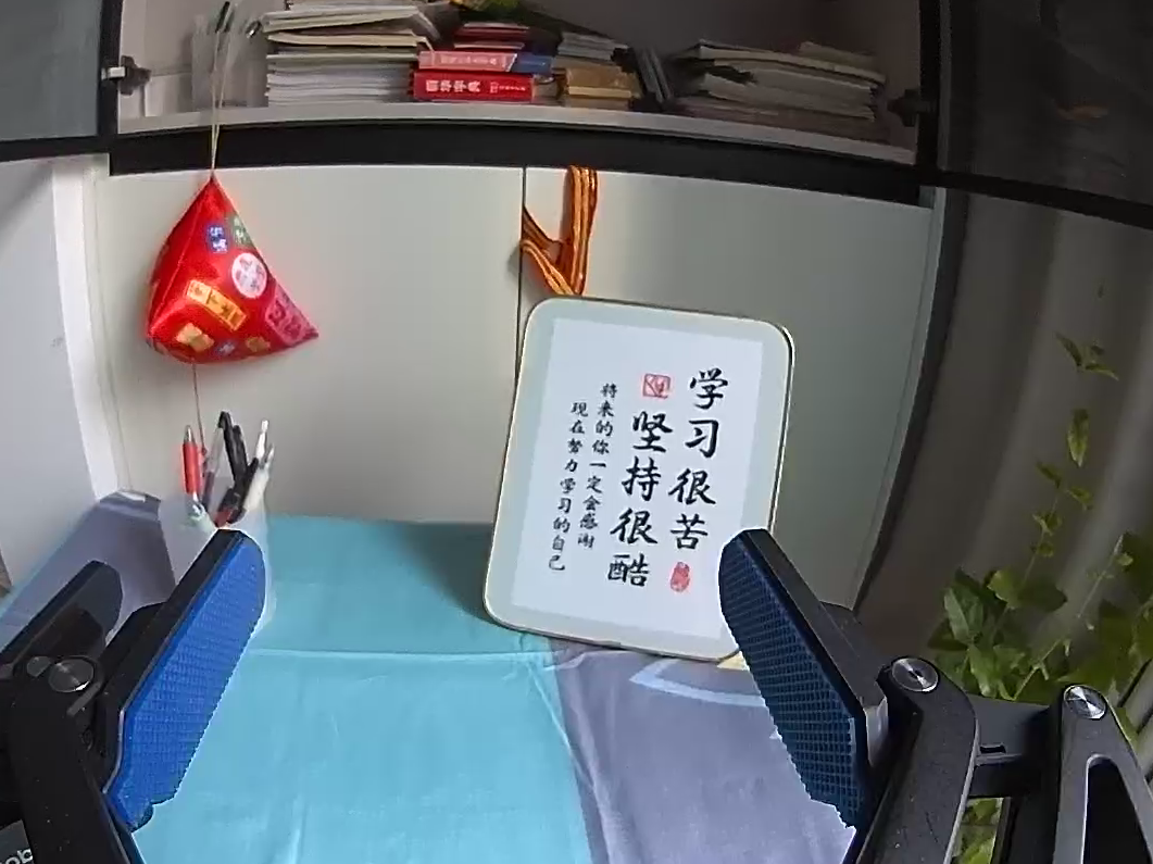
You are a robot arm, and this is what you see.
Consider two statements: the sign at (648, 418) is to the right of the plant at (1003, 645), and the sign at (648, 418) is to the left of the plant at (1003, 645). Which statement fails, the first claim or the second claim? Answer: the first claim
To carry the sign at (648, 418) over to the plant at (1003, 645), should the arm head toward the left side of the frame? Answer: no
